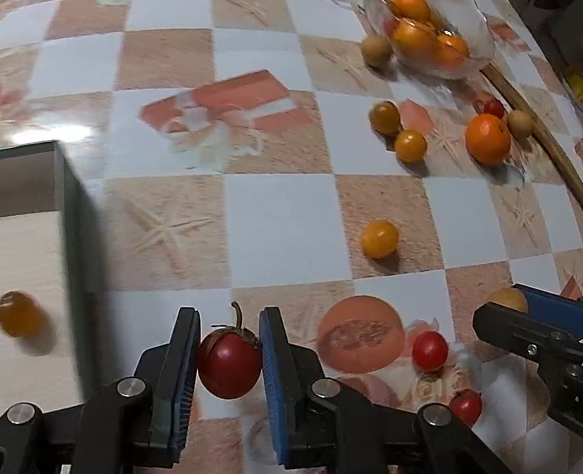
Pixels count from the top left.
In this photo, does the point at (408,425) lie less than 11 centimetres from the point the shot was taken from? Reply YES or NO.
YES.
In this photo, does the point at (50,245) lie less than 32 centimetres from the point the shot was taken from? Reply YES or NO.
YES.
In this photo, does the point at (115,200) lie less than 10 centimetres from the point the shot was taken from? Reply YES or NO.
NO.
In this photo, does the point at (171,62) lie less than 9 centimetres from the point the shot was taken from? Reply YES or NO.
NO.
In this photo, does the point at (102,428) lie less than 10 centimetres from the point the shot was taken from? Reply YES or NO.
YES.
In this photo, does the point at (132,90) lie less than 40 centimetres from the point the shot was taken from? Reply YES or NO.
YES.
